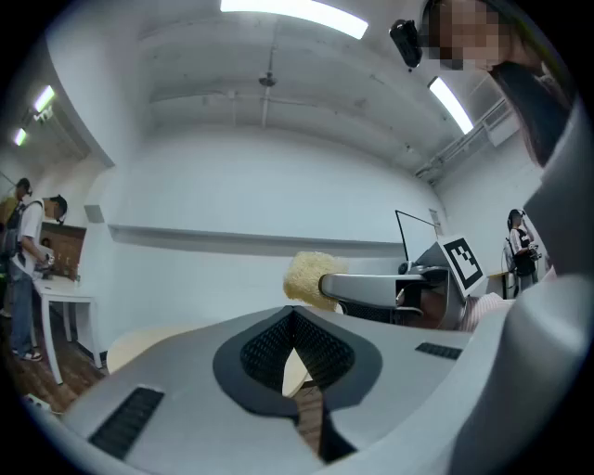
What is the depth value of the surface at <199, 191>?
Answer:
115.9 cm
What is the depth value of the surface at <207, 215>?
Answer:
111.1 cm
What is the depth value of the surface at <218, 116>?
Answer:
143.1 cm
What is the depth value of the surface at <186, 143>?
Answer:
129.7 cm
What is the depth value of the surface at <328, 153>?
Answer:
176.2 cm
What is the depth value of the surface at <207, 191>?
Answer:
117.9 cm
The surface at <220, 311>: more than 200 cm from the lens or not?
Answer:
no
